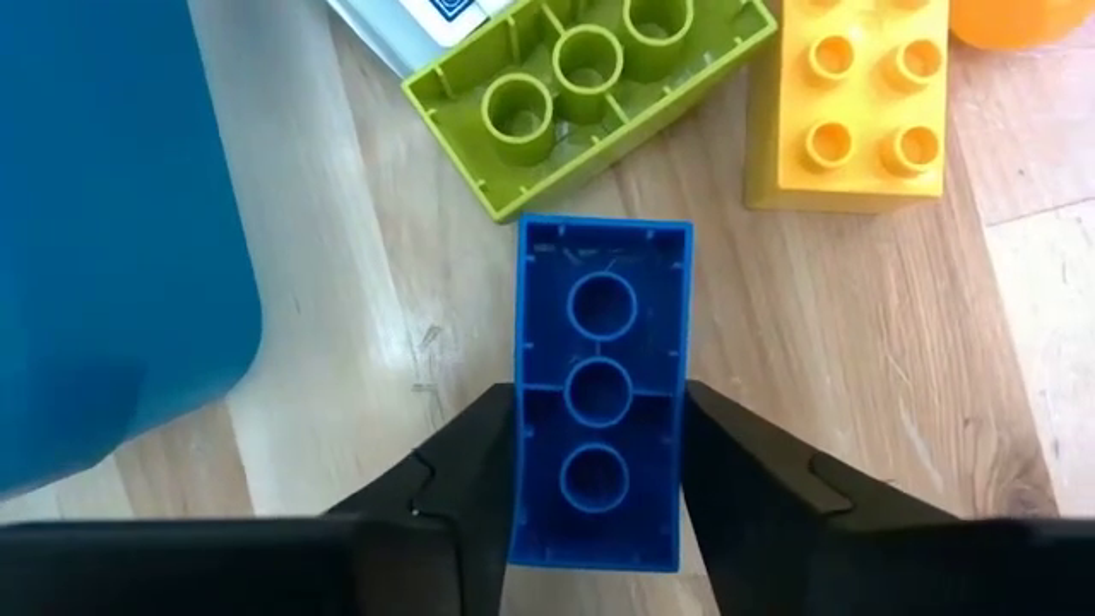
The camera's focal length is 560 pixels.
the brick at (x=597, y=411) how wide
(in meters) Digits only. 0.029
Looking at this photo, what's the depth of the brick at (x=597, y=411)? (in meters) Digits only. 0.095
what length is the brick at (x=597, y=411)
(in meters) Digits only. 0.057
